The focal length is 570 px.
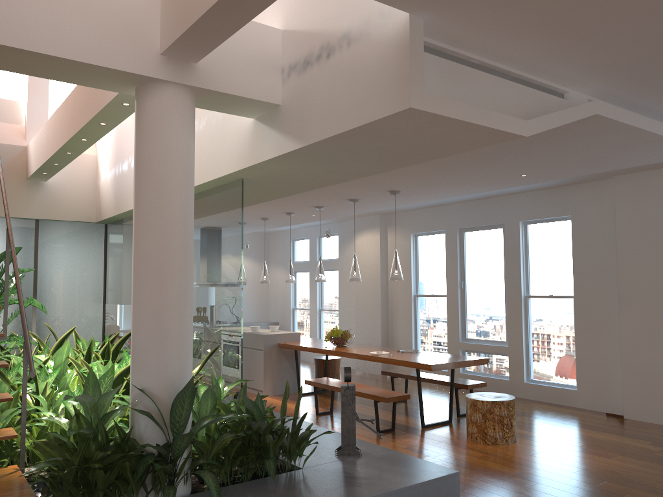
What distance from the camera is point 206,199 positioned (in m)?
4.71

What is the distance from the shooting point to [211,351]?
14.0ft

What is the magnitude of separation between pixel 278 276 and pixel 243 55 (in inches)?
370

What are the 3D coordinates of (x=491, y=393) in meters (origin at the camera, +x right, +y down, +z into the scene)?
(1.60, 1.44, 5.72)

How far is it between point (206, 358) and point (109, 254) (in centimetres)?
331

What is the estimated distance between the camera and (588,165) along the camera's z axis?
5.11 meters

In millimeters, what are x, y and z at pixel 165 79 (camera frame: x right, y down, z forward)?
(-894, -911, 3091)

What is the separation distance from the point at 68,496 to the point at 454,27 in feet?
9.49

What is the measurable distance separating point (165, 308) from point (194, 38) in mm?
1394

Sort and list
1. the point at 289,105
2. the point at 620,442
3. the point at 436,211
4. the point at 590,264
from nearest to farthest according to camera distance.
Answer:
the point at 289,105 < the point at 620,442 < the point at 590,264 < the point at 436,211

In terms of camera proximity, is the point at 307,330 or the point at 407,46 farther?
the point at 307,330

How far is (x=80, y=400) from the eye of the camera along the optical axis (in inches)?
115

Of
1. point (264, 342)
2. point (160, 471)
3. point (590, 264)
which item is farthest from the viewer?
point (264, 342)

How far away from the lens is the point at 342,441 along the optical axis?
12.2ft

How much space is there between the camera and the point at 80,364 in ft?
15.4

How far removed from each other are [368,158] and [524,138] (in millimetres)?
1303

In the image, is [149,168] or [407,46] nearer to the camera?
[407,46]

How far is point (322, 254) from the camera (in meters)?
11.4

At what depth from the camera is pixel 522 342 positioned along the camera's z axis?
298 inches

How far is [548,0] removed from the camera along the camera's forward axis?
2.52 m

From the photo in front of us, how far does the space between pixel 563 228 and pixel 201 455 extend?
5.71 metres

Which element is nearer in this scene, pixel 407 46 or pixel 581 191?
pixel 407 46

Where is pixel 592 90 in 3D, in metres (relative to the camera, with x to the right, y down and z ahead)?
(1.67, -1.01, 3.68)
